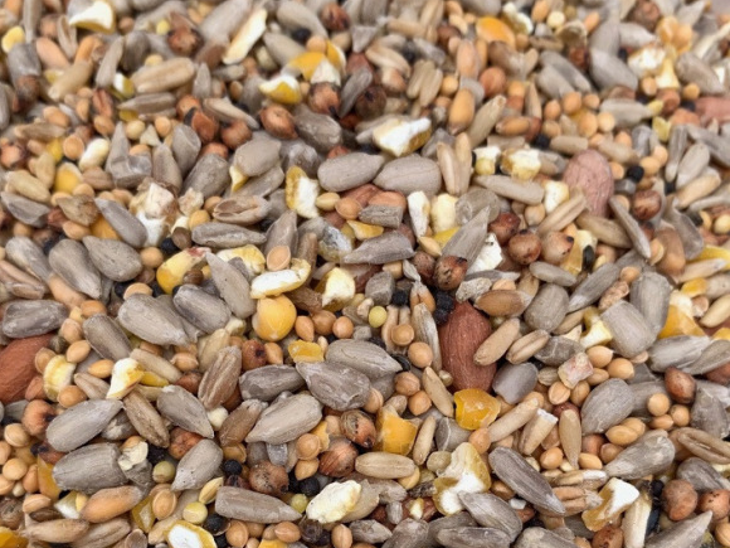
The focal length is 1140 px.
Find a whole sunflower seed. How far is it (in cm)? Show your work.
Location: (252, 507)
Edges: (217, 499), (298, 515)
Apparent size = sqrt((298 - 217)**2 + (515 - 499)**2) = 83 px
Real size ~ 1.1 cm
Distance = focal length * real size / apparent size = 1140 * 1.1 / 83 = 15.1 cm
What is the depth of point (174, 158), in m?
0.17
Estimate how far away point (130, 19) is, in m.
0.18
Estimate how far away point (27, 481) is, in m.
0.15
